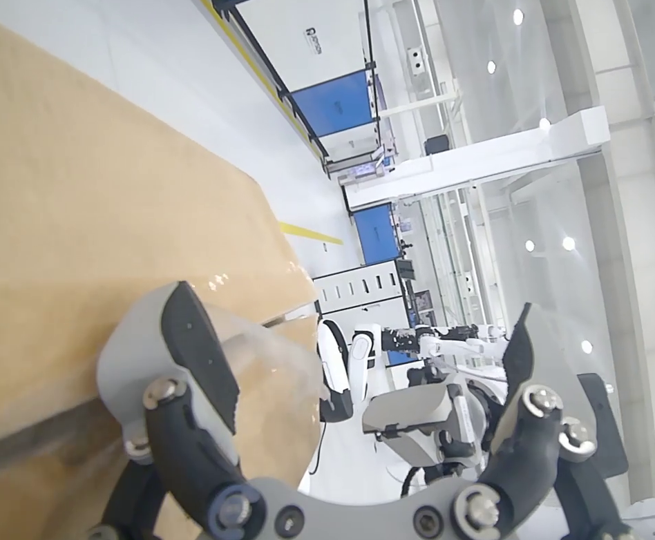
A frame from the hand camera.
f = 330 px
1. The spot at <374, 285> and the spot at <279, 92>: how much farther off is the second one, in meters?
0.6
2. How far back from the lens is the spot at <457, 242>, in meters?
8.0
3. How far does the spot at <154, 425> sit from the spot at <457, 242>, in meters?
8.6
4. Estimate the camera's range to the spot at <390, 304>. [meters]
3.0
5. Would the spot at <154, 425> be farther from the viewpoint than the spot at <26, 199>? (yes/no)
No.
